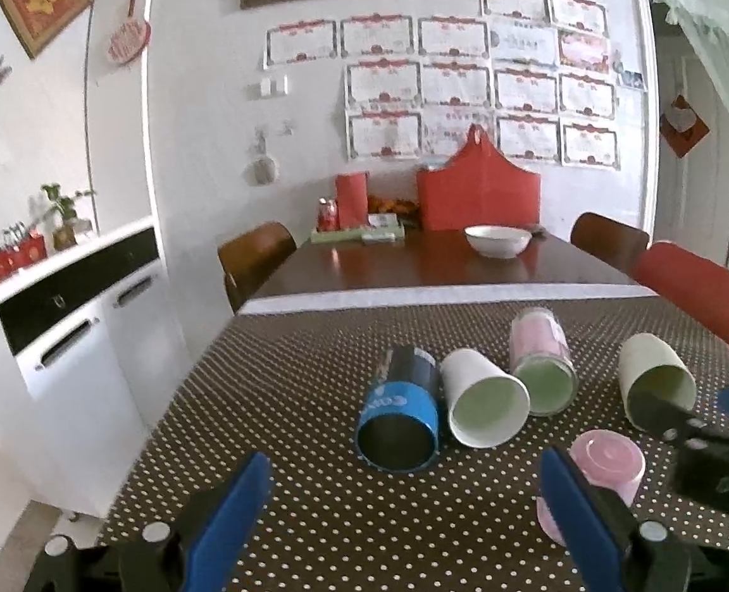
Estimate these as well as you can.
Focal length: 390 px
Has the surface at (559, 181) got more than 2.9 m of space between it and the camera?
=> No
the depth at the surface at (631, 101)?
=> About 1.24 m
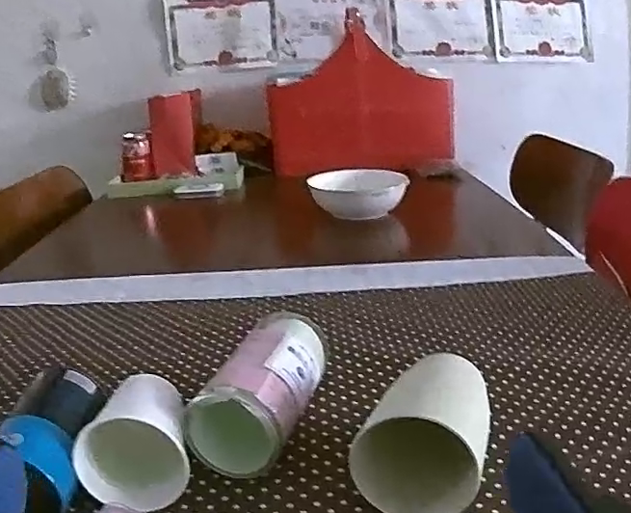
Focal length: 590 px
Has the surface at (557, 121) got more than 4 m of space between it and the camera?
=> No
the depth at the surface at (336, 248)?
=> About 0.84 m
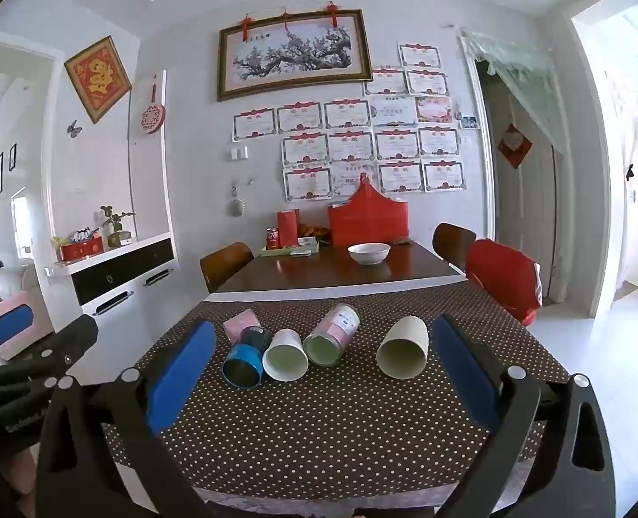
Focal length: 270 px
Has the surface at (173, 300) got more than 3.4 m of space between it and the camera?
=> No
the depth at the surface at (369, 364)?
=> About 0.45 m
